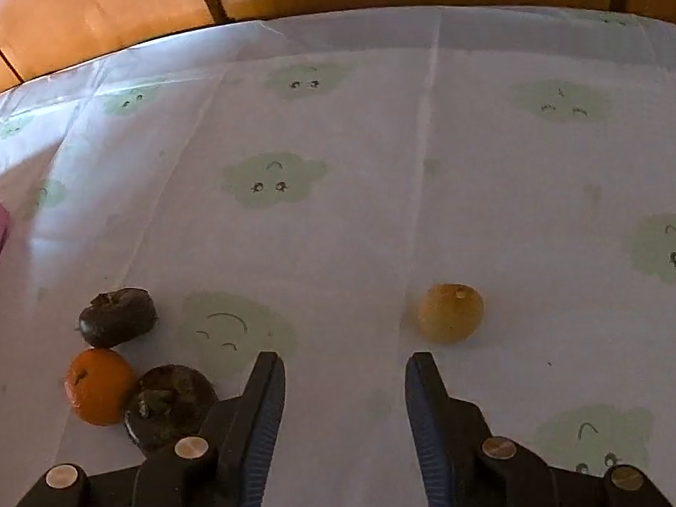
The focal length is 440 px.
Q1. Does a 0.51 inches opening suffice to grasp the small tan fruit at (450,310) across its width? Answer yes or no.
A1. No.

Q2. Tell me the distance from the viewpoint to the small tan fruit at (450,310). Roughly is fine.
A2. Approximately 7 inches.

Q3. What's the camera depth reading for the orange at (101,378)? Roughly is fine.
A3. About 7 inches from the camera.

